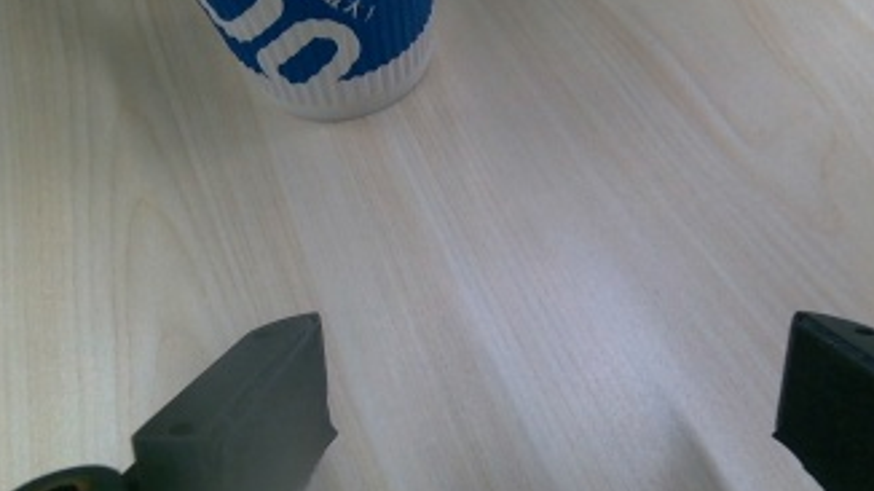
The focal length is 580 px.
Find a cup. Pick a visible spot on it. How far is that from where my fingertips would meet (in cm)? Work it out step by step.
Where the fingertips would meet: at (546, 341), depth ≈ 11.2 cm
Cup: at (328, 44), depth ≈ 14.7 cm
Forward = object depth - fingertip depth = 14.7 - 11.2 = 3.5 cm
Right of the fingertips ≈ -5.2 cm
Down from the fingertips ≈ -7.3 cm
Distance = √(forward² + right² + down²) = √(3.5² + (-5.2)² + (-7.3)²) = 9.6 cm
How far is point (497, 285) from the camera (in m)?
0.15
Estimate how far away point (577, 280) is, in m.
0.15
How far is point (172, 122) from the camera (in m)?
0.17
